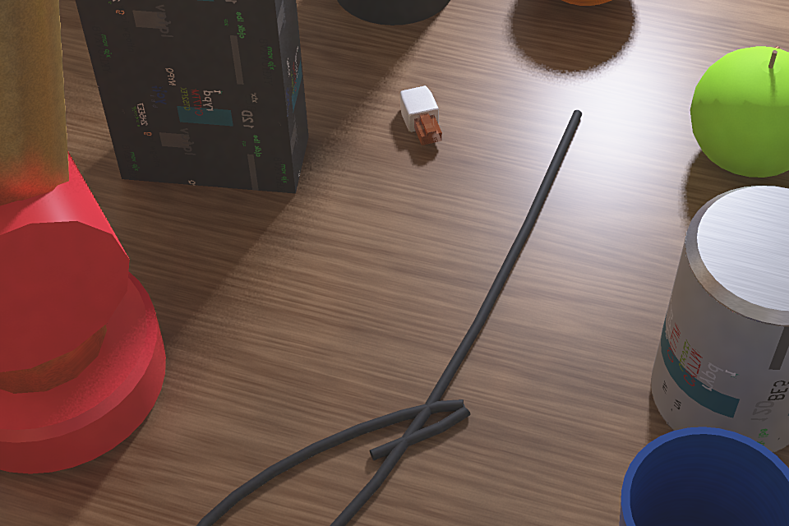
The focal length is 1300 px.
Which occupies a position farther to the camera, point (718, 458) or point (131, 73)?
point (131, 73)

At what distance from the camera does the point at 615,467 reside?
0.59m

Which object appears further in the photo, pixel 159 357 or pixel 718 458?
pixel 159 357

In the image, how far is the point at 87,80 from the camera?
0.76 meters

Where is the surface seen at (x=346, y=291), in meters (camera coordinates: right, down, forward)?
(-0.024, 0.014, 0.657)

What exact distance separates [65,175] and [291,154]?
0.589 feet

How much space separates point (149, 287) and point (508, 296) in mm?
181

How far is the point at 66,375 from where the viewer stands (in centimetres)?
57.9

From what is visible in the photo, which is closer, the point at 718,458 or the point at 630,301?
the point at 718,458

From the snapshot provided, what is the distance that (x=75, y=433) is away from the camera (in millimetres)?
573

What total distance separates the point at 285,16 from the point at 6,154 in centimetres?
19.2

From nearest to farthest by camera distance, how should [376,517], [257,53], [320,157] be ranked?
1. [376,517]
2. [257,53]
3. [320,157]

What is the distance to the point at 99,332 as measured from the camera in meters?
0.59

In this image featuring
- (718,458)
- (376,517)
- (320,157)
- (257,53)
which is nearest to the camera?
(718,458)

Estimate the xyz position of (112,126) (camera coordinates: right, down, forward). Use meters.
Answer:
(-0.146, -0.071, 0.675)

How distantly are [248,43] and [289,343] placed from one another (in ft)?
0.48

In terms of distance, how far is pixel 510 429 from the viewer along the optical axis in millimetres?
605

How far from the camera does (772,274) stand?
1.706 ft

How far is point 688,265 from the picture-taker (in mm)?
531

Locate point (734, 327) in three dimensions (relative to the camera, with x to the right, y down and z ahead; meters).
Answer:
(0.136, 0.026, 0.521)

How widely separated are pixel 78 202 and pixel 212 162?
181 millimetres

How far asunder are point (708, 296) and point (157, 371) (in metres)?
0.25

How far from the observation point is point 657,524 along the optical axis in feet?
1.69
